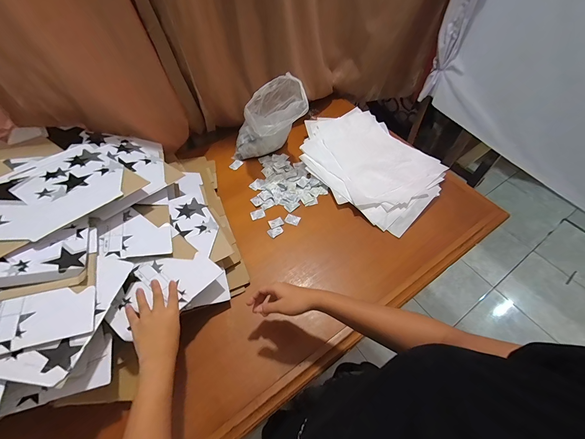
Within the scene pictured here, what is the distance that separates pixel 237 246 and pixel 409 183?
1.690 ft

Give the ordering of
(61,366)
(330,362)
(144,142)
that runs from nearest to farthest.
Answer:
1. (61,366)
2. (330,362)
3. (144,142)

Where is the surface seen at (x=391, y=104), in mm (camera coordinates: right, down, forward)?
(701, -818, 1868)

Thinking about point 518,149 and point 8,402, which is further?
point 518,149

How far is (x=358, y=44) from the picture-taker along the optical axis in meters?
0.935

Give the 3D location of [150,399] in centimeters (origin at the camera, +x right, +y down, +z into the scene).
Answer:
(-18.8, 23.8, 34.8)

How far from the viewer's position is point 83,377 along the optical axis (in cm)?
41.7

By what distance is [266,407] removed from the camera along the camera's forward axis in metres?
0.511

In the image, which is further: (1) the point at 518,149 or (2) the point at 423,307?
(2) the point at 423,307

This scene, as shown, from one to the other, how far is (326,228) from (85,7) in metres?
0.697

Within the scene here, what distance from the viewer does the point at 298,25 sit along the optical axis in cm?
73.5

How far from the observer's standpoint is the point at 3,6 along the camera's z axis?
44.9 cm

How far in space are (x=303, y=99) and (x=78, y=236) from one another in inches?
22.13

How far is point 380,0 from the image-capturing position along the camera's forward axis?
839mm

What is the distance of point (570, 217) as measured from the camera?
1.701 metres

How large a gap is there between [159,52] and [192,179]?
31.9cm

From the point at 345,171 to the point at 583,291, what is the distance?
1.686 meters

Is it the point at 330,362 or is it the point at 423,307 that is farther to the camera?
the point at 423,307

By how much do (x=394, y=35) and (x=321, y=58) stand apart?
30.8cm

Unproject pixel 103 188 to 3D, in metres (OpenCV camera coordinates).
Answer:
(-0.377, -0.062, 0.527)

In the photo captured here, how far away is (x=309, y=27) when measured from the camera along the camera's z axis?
0.769 meters

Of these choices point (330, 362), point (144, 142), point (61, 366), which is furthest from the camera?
point (144, 142)

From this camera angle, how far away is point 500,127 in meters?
0.982
